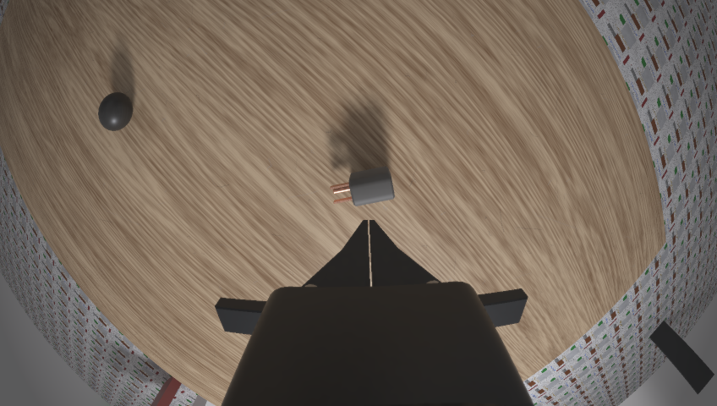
The camera is separated from the ball at (115,111) by eight inches.
As the crow flies, the charger at (367,187) to the ball at (115,111) is ten inches.
The depth of the charger at (367,187) is eight inches.
The depth of pixel (591,144) is nine inches.
A straight line from pixel (480,231) to pixel (125,105) would be fifteen inches long.
The camera depth at pixel (438,263) is eleven inches.
